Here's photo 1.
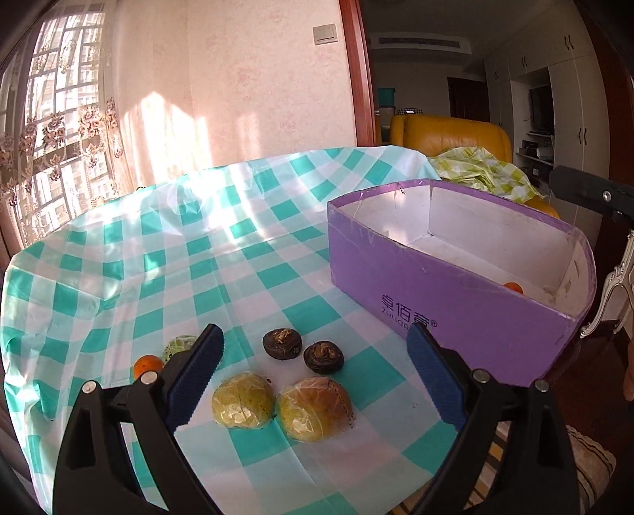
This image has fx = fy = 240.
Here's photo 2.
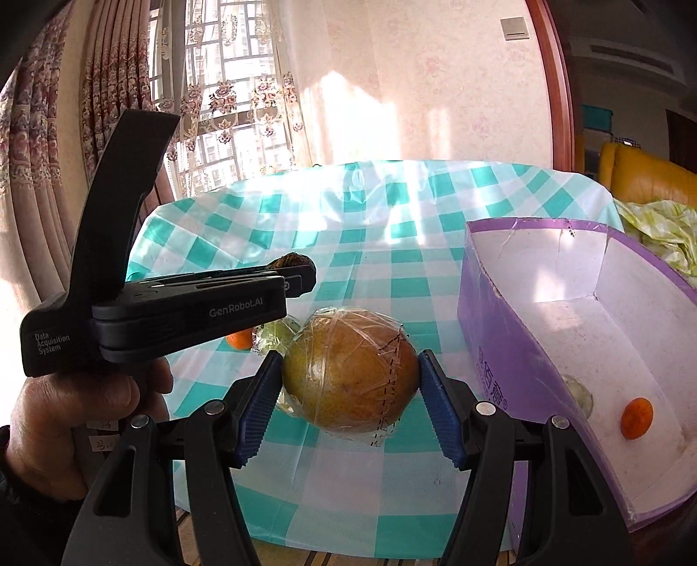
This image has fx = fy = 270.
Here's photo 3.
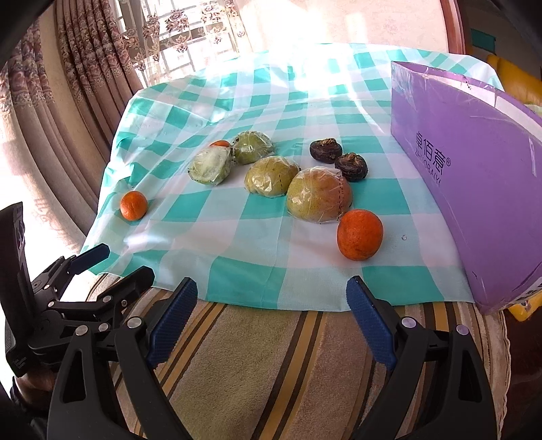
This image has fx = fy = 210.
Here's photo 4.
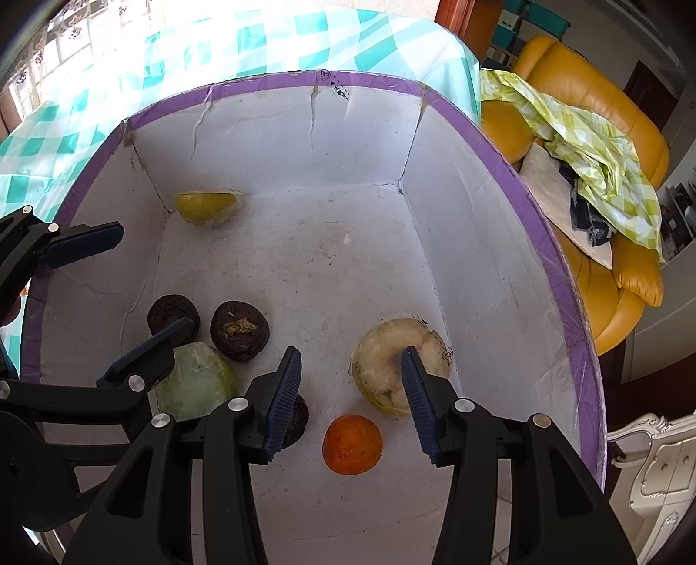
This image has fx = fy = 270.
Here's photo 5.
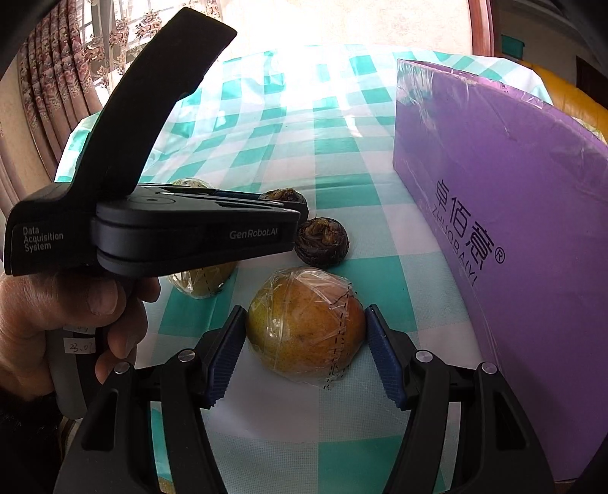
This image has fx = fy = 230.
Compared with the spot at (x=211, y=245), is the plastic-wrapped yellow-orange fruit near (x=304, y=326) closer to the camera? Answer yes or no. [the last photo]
No
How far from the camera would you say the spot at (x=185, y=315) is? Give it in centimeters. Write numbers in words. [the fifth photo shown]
Fourteen centimetres
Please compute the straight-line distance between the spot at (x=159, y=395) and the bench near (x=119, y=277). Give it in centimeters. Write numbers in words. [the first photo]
Fifty-four centimetres
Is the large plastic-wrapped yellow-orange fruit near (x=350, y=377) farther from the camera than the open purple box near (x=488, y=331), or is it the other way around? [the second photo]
The open purple box
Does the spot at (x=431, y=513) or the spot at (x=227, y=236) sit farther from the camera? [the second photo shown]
The spot at (x=227, y=236)
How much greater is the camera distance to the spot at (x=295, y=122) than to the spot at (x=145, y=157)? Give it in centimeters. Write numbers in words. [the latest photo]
Thirty-three centimetres
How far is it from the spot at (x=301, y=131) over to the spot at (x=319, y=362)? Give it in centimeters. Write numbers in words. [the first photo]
Eighty-nine centimetres
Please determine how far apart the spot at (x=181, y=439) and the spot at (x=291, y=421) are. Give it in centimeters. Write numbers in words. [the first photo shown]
Twelve centimetres
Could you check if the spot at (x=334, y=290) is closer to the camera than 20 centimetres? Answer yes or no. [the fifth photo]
Yes
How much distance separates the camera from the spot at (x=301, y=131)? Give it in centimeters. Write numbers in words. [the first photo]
Eighty-six centimetres
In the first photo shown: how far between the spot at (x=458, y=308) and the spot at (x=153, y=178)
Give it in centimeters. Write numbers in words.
One hundred twenty-five centimetres
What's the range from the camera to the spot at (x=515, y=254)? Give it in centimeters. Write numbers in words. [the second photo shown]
Twenty-nine centimetres
